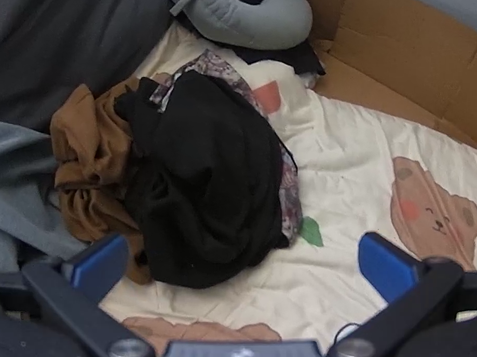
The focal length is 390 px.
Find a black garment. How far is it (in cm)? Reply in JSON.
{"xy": [204, 180], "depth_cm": 43.6}
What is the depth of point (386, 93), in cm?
78.4
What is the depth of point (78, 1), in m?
0.50
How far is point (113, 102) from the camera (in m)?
0.51
